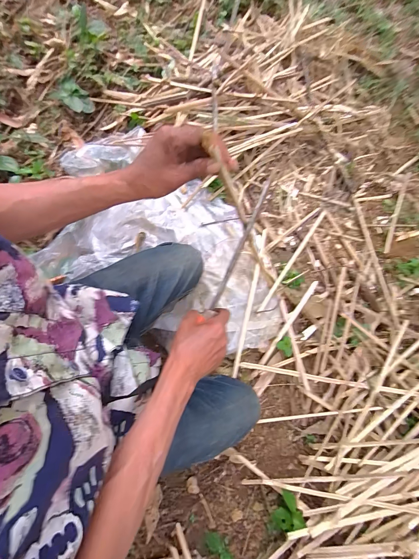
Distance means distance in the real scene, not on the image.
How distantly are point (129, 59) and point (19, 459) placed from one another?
3.872ft

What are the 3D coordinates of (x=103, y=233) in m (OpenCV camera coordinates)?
(-0.298, -0.131, 0.751)

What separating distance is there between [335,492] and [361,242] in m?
0.610

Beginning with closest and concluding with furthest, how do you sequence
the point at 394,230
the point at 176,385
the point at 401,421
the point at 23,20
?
the point at 176,385 < the point at 401,421 < the point at 394,230 < the point at 23,20

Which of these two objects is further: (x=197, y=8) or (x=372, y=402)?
(x=197, y=8)

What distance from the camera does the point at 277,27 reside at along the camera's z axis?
883mm

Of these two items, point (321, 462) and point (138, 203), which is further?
point (138, 203)

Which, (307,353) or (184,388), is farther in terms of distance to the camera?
(307,353)

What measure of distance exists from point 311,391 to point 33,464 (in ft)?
2.004

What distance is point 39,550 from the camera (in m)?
0.168

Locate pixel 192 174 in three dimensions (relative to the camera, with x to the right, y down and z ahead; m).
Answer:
(-0.020, -0.120, 0.304)

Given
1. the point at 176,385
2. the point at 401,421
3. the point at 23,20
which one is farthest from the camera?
the point at 23,20

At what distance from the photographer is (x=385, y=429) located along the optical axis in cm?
58.9

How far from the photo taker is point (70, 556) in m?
0.179

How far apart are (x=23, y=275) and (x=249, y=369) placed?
564mm

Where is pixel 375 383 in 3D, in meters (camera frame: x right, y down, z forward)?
(0.376, 0.237, 0.604)

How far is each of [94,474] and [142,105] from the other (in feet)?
3.129

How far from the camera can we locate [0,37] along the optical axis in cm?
96.5

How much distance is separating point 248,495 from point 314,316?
0.430m

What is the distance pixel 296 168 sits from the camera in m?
0.824

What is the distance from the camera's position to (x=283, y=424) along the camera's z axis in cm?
63.7

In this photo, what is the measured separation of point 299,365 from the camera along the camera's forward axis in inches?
25.46

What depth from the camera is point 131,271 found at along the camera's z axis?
0.529 m
